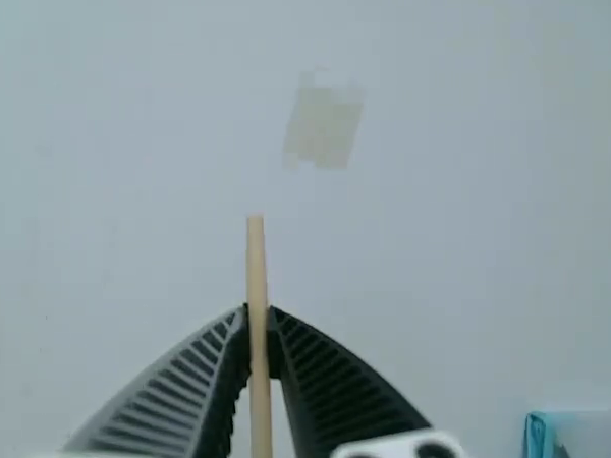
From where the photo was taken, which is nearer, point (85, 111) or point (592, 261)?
point (85, 111)

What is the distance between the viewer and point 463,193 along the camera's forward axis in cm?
38.6

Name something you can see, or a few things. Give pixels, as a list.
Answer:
- held chopstick [255,265]

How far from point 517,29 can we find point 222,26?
232mm

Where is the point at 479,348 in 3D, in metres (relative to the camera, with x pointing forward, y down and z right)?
(0.414, 0.107, 0.155)

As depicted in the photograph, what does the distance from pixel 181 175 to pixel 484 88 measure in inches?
9.75

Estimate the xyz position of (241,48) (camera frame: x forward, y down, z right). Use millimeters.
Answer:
(321, -125, -44)

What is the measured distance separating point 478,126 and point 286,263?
191 millimetres

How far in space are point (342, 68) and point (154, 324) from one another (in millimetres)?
232

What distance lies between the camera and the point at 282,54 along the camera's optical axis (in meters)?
0.33

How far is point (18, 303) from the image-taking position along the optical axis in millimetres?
313

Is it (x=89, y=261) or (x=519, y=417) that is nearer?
(x=89, y=261)

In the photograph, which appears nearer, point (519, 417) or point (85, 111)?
point (85, 111)

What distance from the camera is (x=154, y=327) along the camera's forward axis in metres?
0.33

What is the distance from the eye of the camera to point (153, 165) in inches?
12.62

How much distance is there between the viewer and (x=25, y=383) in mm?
318

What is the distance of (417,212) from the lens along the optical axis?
37.8cm

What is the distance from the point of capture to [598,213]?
1.368 ft
